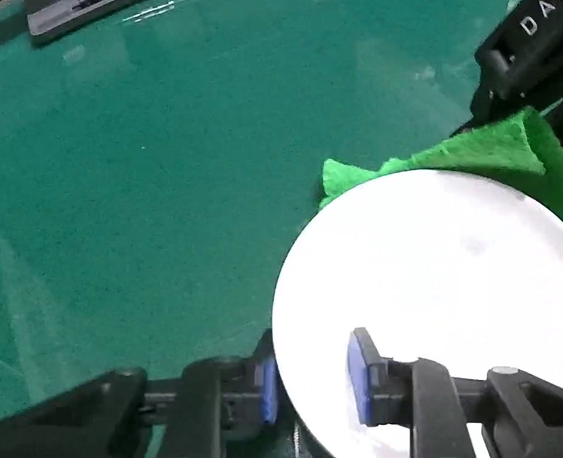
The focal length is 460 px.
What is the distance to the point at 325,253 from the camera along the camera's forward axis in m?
0.14

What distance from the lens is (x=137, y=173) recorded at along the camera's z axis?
0.780 ft

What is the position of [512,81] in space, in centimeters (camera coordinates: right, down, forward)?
(6.9, -4.5, 12.0)

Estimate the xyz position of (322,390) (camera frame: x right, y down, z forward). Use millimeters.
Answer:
(12, 48, 130)

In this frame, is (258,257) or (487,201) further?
(258,257)

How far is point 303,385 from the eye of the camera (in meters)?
0.13

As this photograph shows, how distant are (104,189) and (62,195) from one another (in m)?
0.03

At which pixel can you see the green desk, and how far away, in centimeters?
[201, 125], 25.4 centimeters

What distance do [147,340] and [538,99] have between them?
0.18m

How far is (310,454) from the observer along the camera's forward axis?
150 millimetres

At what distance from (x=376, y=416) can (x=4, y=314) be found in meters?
0.19

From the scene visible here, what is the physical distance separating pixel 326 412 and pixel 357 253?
0.05 meters

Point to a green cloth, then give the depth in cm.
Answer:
[484,155], 14.8 cm

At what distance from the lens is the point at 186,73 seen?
0.932 ft

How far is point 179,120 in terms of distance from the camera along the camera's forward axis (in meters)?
0.26

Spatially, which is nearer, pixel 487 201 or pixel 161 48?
pixel 487 201

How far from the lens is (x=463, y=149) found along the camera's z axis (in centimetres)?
15.1

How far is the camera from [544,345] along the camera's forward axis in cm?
13.5

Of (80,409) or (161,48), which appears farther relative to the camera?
(161,48)
